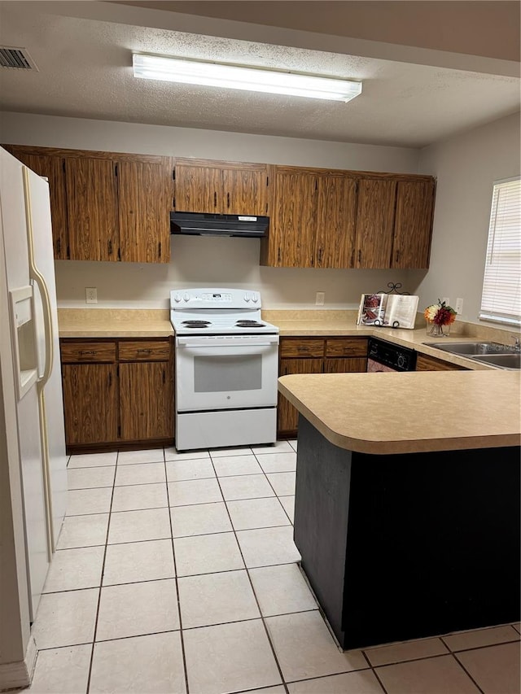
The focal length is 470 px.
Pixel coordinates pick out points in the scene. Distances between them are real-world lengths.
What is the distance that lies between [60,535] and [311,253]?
8.80 ft

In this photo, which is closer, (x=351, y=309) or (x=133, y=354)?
(x=133, y=354)

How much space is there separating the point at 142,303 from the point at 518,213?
9.37 feet

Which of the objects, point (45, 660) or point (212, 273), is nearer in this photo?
point (45, 660)

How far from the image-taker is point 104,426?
342 cm

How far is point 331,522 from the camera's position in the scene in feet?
5.93

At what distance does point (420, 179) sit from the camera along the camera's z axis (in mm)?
3988

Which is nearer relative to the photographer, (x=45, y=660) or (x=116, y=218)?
(x=45, y=660)

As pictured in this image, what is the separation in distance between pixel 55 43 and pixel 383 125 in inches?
89.9

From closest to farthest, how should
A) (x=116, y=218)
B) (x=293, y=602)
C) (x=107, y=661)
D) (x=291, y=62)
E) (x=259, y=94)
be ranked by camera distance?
(x=107, y=661)
(x=293, y=602)
(x=291, y=62)
(x=259, y=94)
(x=116, y=218)

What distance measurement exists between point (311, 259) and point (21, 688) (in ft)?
10.5

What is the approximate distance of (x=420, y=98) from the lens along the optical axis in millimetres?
2895

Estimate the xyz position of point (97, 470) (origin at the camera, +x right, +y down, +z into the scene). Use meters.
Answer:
(-1.11, 0.84, 3.21)

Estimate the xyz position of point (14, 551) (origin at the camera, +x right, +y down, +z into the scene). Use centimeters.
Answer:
(-80, 66, 154)

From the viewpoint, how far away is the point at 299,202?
12.4ft

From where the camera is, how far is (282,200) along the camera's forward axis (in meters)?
3.75

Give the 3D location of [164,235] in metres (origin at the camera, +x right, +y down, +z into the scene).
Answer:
(-0.72, -0.84, 3.58)

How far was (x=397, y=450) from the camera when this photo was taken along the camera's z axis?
1428 mm

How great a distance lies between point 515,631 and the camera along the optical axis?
6.15 ft

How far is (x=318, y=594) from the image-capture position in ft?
6.59

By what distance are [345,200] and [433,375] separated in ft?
6.92

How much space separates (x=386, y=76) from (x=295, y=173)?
1.26m

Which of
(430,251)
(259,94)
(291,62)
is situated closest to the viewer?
(291,62)
